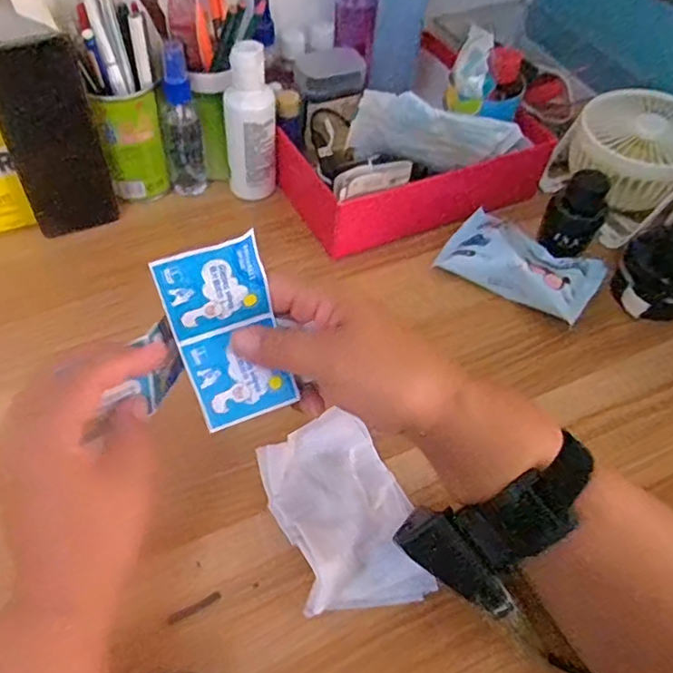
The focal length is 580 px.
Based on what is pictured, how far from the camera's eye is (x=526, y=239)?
53.6 centimetres

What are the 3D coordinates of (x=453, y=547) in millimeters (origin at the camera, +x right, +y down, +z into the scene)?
(64, 119, 318)

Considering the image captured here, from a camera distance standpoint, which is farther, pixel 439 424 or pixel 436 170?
pixel 436 170

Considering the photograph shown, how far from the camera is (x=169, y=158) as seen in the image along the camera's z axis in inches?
21.94

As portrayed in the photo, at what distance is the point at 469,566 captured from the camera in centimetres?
31.5

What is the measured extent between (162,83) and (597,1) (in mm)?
433

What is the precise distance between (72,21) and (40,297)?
221mm

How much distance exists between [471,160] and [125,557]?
1.432ft

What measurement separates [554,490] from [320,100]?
442 millimetres

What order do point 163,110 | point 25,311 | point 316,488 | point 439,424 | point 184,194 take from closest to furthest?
1. point 439,424
2. point 316,488
3. point 25,311
4. point 163,110
5. point 184,194

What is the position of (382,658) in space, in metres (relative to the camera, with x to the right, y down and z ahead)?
(0.026, 0.188, 0.316)

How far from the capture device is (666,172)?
1.751ft

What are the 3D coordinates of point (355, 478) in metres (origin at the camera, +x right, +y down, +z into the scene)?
(0.012, 0.098, 0.389)

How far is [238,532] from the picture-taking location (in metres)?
0.36

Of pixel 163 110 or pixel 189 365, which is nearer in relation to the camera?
pixel 189 365

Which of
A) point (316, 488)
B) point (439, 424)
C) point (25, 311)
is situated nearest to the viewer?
point (439, 424)

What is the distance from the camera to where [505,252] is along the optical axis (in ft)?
1.66

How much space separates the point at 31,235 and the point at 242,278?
32.3cm

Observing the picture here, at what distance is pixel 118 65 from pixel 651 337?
19.01 inches

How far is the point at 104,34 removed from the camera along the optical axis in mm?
487

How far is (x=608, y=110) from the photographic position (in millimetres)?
576

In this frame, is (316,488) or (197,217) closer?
(316,488)

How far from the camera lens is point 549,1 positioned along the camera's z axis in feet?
2.32
